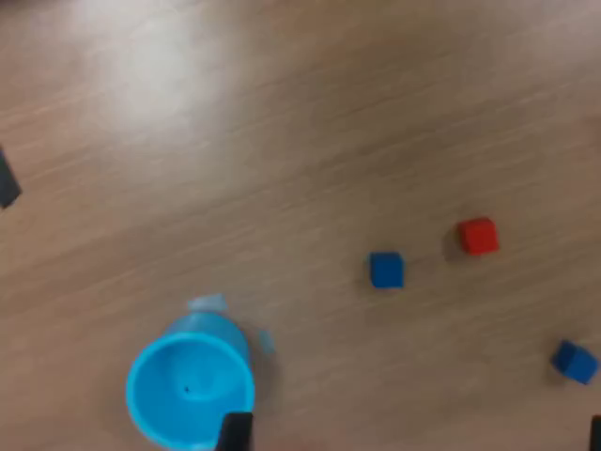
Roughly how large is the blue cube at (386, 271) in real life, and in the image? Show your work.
Physical span: about 3.2 cm
Edges: (386, 252), (386, 287)
Apparent span = 287 - 252 = 35 px
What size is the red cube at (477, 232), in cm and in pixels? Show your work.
Physical span: about 3.0 cm
Edges: (475, 219), (482, 253)
Apparent span = sqrt((482 - 475)^2 + (253 - 219)^2) = 35 px
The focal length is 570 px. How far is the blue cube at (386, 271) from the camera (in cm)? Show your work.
Distance = focal length * physical span / apparent span = 570 * 3.2 / 35 = 52.1 cm
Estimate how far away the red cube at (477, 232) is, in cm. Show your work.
Distance = focal length * physical span / apparent span = 570 * 3.0 / 35 = 48.9 cm
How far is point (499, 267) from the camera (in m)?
0.52
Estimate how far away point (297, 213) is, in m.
0.51
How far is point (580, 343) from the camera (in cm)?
53.3
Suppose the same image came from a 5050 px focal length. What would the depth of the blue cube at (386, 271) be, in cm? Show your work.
Distance = focal length * physical span / apparent span = 5050 * 3.2 / 35 = 461.7 cm
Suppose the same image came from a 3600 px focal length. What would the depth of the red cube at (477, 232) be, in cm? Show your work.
Distance = focal length * physical span / apparent span = 3600 * 3.0 / 35 = 308.6 cm
